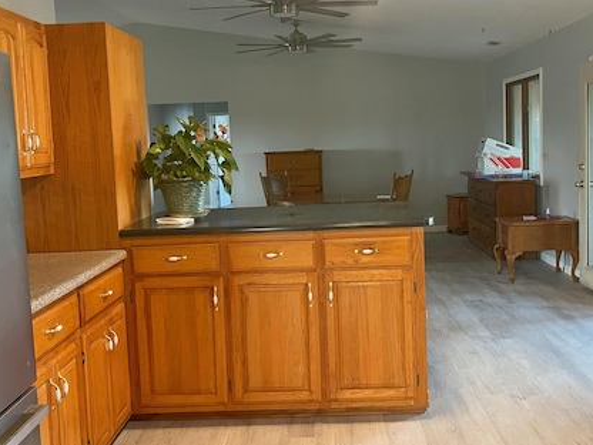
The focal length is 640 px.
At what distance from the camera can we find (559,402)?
3.19 metres

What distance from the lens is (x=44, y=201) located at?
10.00ft

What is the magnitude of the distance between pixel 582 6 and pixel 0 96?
490 cm

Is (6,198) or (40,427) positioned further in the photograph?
(40,427)

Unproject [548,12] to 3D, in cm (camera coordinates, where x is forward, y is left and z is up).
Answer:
(549, -220, 184)

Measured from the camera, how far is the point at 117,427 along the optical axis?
2.91m

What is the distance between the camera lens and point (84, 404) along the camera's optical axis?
2523mm

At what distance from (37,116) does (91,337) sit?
39.2 inches

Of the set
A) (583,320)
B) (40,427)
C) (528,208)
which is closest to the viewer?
(40,427)

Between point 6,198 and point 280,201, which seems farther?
point 280,201

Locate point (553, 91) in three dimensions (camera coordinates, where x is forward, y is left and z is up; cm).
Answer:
(627, -256, 130)

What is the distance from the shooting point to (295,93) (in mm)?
8969

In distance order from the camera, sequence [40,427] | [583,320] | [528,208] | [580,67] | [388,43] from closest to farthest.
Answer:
[40,427], [583,320], [580,67], [528,208], [388,43]

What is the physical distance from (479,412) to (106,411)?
5.72ft

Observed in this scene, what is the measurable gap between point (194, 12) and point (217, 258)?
5.37m

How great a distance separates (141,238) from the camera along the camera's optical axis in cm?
303

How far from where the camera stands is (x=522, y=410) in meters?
3.14

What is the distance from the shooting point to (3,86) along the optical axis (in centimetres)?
171

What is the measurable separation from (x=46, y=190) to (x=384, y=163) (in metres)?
6.53

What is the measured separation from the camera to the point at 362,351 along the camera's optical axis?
304 centimetres

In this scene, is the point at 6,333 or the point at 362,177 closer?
the point at 6,333

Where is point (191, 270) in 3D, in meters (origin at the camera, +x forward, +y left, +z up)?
(3.04, 0.49, -0.22)

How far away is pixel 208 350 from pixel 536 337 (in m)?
2.30
